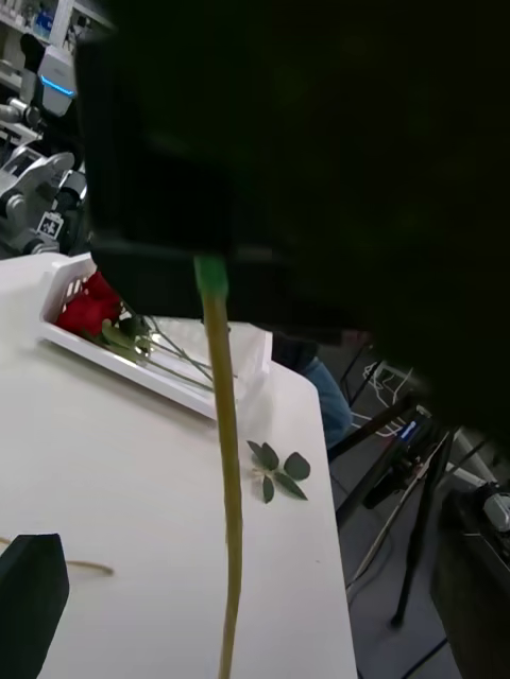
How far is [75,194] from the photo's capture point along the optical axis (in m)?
1.84

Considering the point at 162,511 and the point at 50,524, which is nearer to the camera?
the point at 50,524

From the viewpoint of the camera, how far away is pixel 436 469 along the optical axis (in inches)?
49.91

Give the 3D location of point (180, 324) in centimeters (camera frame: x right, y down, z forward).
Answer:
(-15.0, -3.2, 86.2)

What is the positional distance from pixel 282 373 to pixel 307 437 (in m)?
0.25

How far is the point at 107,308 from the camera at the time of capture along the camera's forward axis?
26.52 inches

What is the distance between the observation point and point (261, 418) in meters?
0.76

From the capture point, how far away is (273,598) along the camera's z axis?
1.415 feet

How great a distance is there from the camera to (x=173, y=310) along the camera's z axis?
0.12m

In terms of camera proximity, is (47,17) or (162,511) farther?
(47,17)

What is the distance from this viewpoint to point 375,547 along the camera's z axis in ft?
3.93

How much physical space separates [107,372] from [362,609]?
4.645 ft

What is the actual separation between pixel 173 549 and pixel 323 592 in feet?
0.60

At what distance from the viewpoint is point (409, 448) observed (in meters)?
1.16

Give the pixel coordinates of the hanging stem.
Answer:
(222,446)

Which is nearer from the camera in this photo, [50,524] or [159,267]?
[159,267]

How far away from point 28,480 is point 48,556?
0.38 m

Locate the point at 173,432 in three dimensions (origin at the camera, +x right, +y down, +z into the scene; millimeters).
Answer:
(-114, 134, 600)
